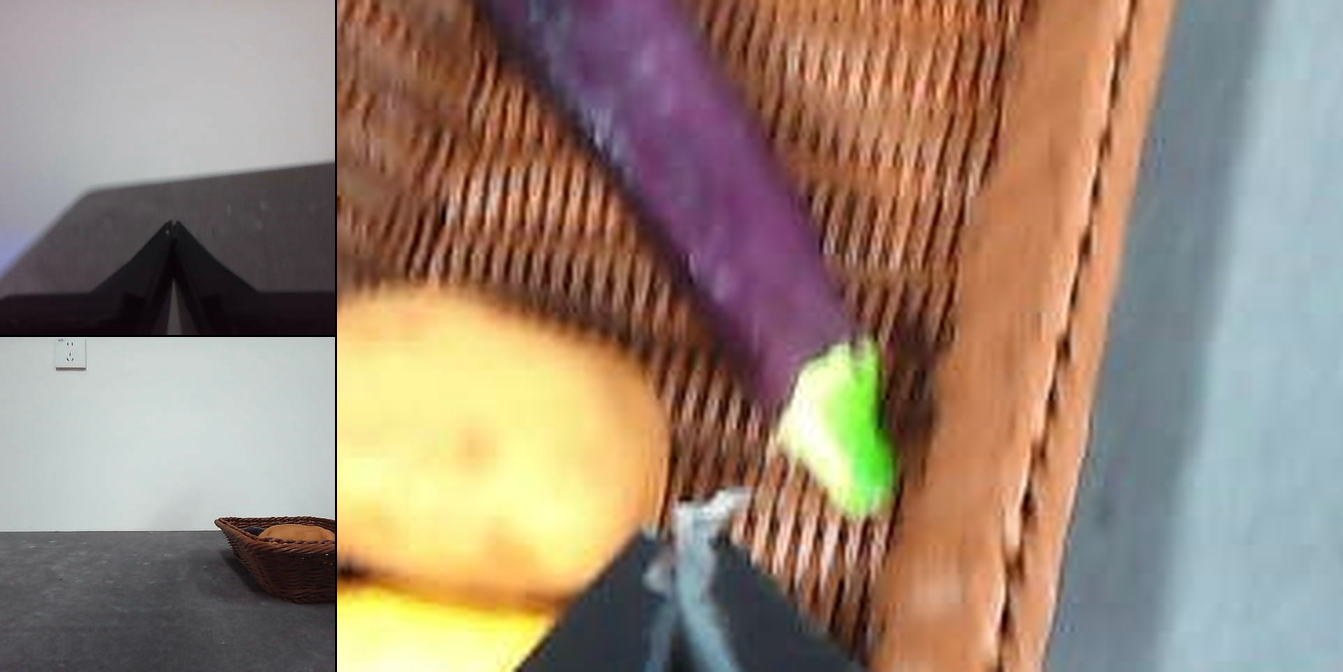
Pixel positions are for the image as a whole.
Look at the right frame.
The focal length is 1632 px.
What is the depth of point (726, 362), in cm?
35.3
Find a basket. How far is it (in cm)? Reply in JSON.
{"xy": [1104, 183], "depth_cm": 31.2}
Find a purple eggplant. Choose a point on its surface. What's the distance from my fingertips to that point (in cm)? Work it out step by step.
Where the fingertips would meet: pixel (699, 565), depth ≈ 13.4 cm
Purple eggplant: pixel (665, 135), depth ≈ 35.1 cm
Ahead = object depth − fingertip depth = 35.1 − 13.4 = 21.7 cm
Right of the fingertips ≈ -0.7 cm
Down from the fingertips ≈ -5.0 cm
Distance = √(ahead² + right² + down²) = √(21.7² + (-0.7)² + (-5.0)²) = 22.3 cm
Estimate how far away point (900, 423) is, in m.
0.359
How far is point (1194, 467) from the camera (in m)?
0.353
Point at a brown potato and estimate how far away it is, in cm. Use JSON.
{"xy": [455, 442], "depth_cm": 31.1}
